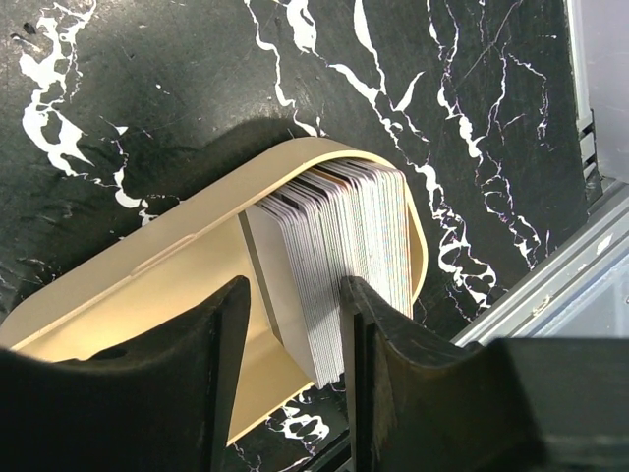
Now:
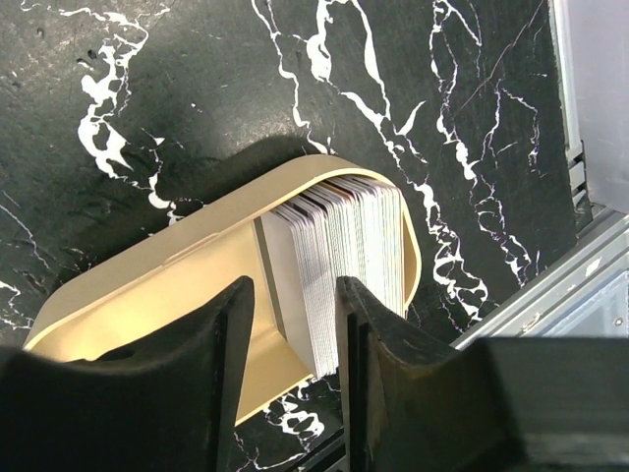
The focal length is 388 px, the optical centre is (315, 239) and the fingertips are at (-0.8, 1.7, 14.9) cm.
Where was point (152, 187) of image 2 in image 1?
[119, 184]
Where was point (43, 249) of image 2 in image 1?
out of view
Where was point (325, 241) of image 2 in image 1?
[320, 235]
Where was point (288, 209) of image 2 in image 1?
[276, 202]
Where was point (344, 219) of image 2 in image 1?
[341, 210]
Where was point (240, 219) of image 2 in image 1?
[220, 216]
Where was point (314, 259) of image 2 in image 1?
[308, 256]
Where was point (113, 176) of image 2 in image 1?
[71, 174]
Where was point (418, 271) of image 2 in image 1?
[424, 263]
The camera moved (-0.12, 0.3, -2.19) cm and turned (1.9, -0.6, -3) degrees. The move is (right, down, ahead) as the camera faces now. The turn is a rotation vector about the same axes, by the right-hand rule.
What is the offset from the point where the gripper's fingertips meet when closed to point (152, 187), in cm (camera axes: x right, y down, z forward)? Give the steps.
Same point in image 1: (119, 184)
Lens distortion: small
With the camera's turn undone = (119, 184) rotated by (-1.9, 0.6, 3) degrees = (128, 187)
Shift in x = 128 - 152 = -24 px
Pixels from centre = 128 - 315 = -187 px
Depth = (focal length × move right - pixels from centre × move ahead) / shift = (388 × (-0.12) - (-187) × (-2.19)) / (-24) = (-46.56 - 409.53) / (-24) = -456.09 / (-24) = 19.0 cm
Right of the camera = (x - centre x) × depth / focal length = (152 - 315) × 19.0 / 388 = -8.0 cm
Down from the camera = (y - centre y) × depth / focal length = (187 - 239) × 19.0 / 388 = -2.5 cm
Offset = (right, down, depth) - fingertips = (-8.0, -2.5, 19.0) - (-0.8, 1.7, 14.9) = (-7.2, -4.2, 4.1) cm
Between the fingers? no
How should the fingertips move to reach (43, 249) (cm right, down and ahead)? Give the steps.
Same point in image 1: out of view, so can't triangulate
Estimated depth ≈ 17.3 cm
Right of the camera ≈ -12.3 cm
Down from the camera ≈ 0.4 cm
Offset = (right, down, depth) - fingertips = (-12.3, 0.4, 17.3) - (-0.8, 1.7, 14.9) = (-11.5, -1.3, 2.4) cm
Between the fingers? no
